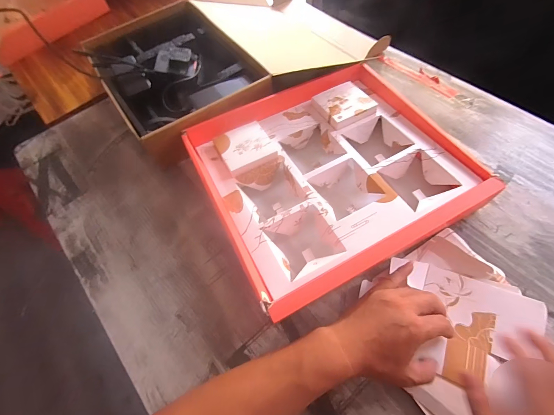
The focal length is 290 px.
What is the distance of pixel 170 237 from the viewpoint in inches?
18.48

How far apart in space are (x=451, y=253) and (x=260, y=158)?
1.051 ft

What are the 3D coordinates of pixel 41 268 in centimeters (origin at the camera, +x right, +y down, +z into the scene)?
(-105.2, 27.2, 128.6)

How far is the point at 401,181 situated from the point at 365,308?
0.768 ft

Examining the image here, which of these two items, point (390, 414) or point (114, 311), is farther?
point (114, 311)

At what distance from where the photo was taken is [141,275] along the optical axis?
1.449 ft

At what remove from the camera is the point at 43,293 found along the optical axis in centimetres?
123.5

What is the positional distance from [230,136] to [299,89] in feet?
0.534

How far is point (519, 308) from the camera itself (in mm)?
367

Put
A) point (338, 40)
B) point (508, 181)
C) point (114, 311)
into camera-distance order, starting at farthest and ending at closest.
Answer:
point (338, 40), point (508, 181), point (114, 311)

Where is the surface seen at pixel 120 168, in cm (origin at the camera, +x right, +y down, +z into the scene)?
(-30.0, -7.4, 55.1)

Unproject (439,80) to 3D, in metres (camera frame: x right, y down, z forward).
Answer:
(0.348, -0.272, 0.616)

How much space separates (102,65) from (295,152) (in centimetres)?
47.0

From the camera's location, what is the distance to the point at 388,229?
0.399 meters

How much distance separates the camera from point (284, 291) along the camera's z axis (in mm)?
374

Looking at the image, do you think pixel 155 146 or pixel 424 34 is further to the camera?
pixel 424 34

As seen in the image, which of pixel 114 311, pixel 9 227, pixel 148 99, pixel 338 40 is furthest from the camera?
pixel 9 227

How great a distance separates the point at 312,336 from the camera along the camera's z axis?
12.84 inches

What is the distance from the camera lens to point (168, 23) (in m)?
0.698

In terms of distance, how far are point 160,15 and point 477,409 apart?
90.6 cm

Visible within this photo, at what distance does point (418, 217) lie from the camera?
398 mm

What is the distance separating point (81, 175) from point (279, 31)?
1.835 ft

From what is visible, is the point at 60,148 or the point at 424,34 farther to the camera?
the point at 424,34
